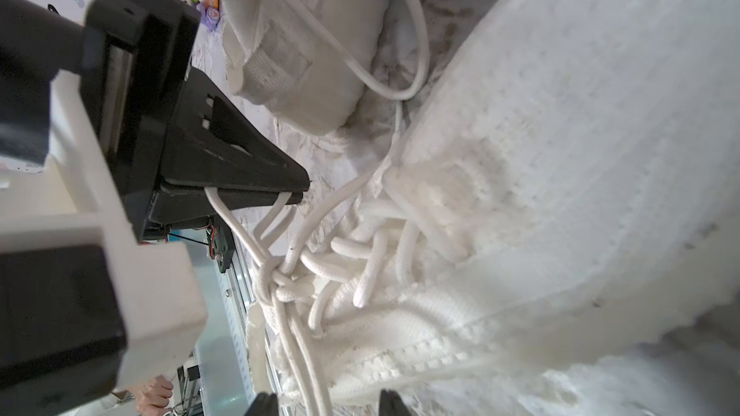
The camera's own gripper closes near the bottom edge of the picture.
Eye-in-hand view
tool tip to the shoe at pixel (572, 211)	81 mm
